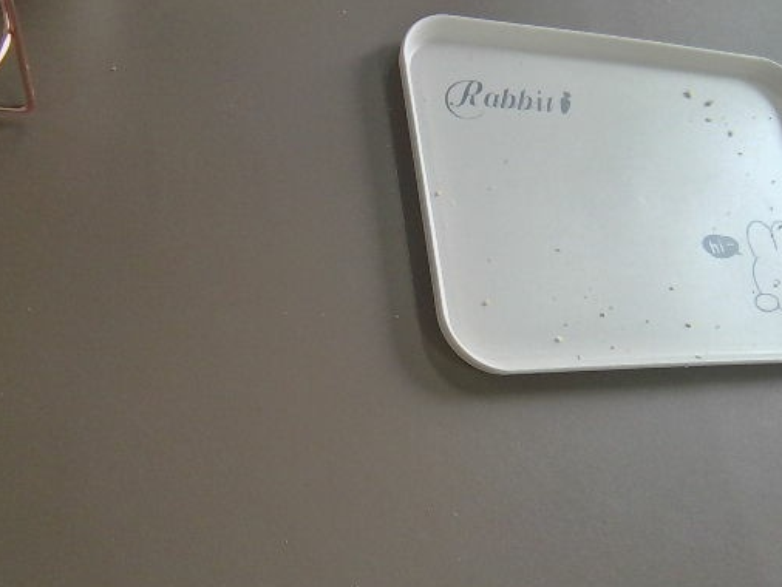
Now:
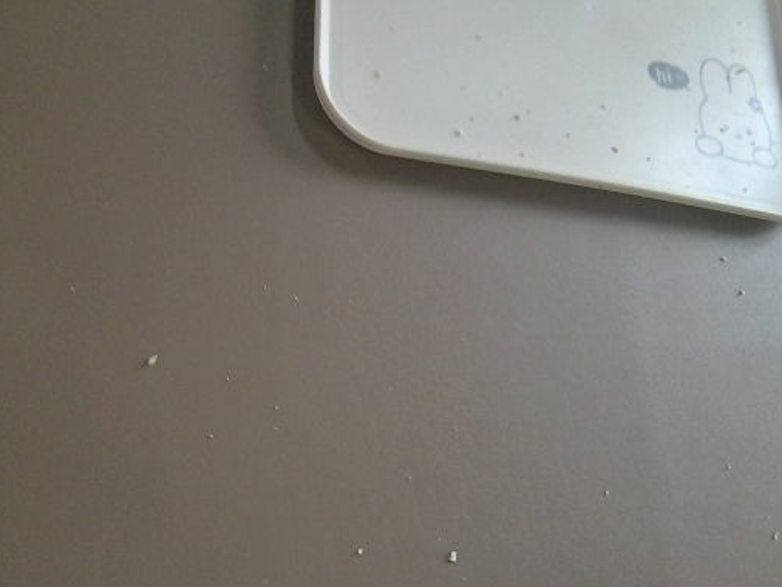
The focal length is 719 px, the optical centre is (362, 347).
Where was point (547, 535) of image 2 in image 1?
out of view
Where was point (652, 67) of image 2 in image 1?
[706, 241]
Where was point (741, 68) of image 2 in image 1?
[781, 223]
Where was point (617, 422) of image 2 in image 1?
[734, 573]
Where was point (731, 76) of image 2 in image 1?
[774, 233]
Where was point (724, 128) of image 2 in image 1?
[776, 283]
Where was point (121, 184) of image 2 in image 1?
[304, 444]
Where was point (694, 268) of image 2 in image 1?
[774, 416]
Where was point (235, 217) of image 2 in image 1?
[394, 452]
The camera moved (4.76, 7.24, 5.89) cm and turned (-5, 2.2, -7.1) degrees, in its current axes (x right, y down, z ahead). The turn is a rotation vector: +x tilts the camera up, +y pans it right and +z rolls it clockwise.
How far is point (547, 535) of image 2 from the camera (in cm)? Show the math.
Same point in image 1: out of view, so can't triangulate
Depth by eye ≈ 30.9 cm
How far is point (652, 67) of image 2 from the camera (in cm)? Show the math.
Same point in image 1: (706, 241)
Lens distortion: small
Without the rotation = (706, 241) rotated by (5, -2.2, 7.1) degrees = (691, 220)
Parallax in y = 220 - 67 = 153 px
Pixels from centre = 220 - 347 = -127 px
Depth = (focal length × move down - pixels from centre × move ahead) / parallax = (719 × 7.24 - (-127) × 5.89) / 153 = (5205.56 - (-748.03)) / 153 = 5953.59 / 153 = 38.9 cm
